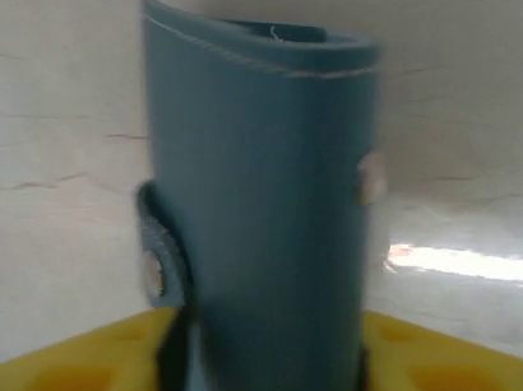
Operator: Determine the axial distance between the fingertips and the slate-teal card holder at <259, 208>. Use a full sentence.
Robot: The slate-teal card holder at <259, 208> lies ahead of the gripper tips, along the gripper axis, by 0.6 cm.
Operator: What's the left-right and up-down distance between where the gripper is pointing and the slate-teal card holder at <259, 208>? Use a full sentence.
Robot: To center the slate-teal card holder at <259, 208> on the tool axis, the gripper moves 0.1 cm left and 2.4 cm up.
